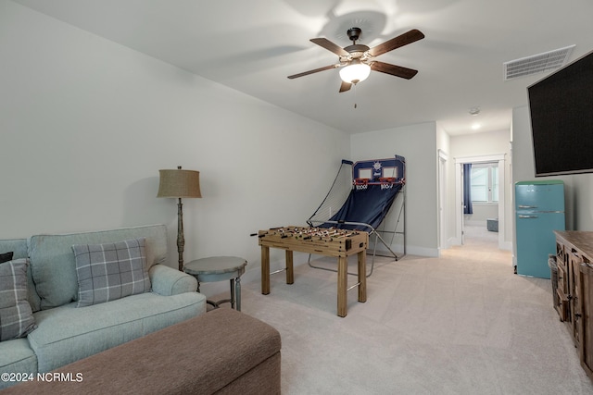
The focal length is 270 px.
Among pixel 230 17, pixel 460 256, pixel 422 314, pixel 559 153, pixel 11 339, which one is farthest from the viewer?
pixel 460 256

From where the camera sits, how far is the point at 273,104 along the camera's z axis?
397 cm

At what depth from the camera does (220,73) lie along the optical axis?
2992mm

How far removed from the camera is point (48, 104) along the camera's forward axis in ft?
6.78

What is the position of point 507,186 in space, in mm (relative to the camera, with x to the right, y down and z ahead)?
(4235, -223, 5371)

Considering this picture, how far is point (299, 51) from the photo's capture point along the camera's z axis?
252 centimetres

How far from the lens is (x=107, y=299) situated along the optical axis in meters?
1.82

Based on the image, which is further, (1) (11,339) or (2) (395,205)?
(2) (395,205)

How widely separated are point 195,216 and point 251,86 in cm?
174

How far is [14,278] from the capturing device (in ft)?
4.91

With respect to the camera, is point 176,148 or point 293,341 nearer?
point 293,341

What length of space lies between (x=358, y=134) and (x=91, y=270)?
5.25 meters

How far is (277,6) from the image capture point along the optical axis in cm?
193

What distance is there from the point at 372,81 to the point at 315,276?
8.89 feet

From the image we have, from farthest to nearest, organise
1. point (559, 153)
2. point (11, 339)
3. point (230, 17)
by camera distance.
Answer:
point (230, 17) > point (559, 153) > point (11, 339)

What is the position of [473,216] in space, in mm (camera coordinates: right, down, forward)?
(6342, 662, 9555)

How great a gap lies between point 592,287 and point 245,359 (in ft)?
6.48

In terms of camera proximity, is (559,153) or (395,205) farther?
(395,205)

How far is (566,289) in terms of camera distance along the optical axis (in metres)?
2.15

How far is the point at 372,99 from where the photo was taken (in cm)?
381

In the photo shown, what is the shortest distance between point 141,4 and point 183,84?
104cm

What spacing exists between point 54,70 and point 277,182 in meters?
2.68

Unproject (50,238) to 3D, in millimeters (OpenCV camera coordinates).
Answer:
(-1705, 283, 1853)
